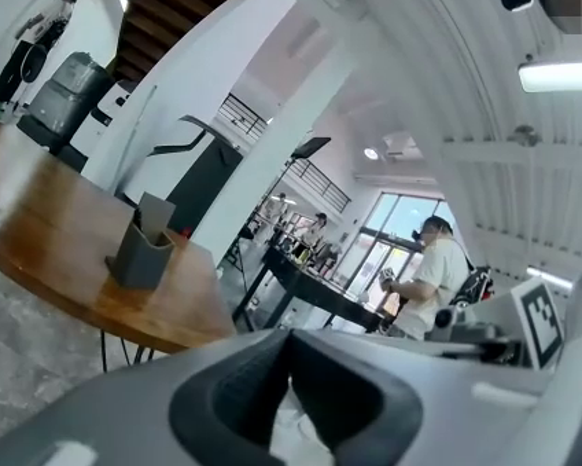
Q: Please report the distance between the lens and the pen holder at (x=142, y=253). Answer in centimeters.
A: 30.7
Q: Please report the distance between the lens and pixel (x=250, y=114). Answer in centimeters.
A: 607.0
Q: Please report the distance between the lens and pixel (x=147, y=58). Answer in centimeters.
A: 183.3
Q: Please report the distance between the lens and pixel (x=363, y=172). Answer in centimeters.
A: 773.2
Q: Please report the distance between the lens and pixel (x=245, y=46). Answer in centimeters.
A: 196.2
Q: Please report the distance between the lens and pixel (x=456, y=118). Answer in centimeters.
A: 163.0
